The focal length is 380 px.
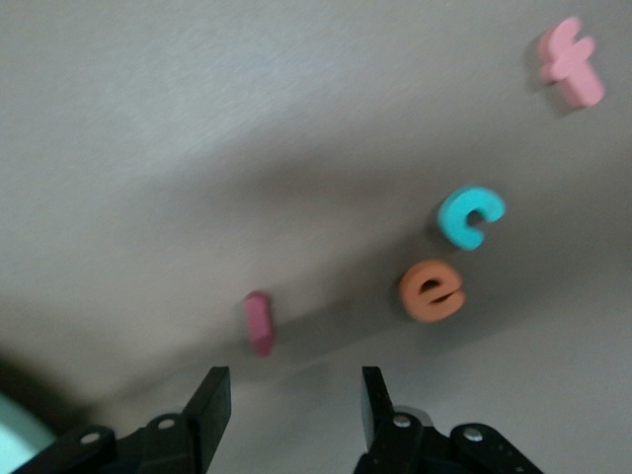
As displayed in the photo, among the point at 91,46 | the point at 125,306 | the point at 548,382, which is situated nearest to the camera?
the point at 91,46

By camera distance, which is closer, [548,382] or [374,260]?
[374,260]

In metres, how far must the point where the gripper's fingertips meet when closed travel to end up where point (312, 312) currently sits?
0.032

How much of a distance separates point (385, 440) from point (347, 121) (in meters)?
0.110

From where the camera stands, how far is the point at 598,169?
0.518 feet

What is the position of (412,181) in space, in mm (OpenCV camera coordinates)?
(38, -24, 155)

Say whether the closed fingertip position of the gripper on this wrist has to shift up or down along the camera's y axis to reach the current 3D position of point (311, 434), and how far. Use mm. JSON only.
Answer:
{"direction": "down", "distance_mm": 32}

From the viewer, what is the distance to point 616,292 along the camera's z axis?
17.4cm

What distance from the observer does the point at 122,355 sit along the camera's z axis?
0.167 m

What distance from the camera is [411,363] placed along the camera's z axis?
0.178m

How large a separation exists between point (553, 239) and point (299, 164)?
114 mm

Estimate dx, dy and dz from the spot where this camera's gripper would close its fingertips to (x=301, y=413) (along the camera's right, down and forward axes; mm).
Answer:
(2, 19, 17)

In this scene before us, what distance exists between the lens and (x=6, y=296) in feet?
0.516

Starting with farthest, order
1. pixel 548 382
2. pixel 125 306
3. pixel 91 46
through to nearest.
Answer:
pixel 548 382
pixel 125 306
pixel 91 46

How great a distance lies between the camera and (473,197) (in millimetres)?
152

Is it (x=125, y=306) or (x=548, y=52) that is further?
(x=125, y=306)

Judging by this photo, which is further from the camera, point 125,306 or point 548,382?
point 548,382

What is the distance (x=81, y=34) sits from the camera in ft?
0.441

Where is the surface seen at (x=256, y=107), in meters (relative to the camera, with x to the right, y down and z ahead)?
(-0.024, -0.051, 0.144)

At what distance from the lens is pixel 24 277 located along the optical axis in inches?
6.14

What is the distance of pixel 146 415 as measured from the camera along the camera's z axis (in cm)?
17.6

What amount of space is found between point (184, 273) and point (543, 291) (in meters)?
0.159

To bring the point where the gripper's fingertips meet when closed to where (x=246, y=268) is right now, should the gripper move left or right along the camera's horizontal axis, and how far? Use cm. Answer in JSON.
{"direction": "left", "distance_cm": 2.0}

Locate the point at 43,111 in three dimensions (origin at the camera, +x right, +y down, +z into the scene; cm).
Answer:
(-10.2, -4.8, 14.0)

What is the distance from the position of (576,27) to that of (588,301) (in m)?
0.116

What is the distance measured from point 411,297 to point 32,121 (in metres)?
0.162

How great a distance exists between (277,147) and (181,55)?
47 millimetres
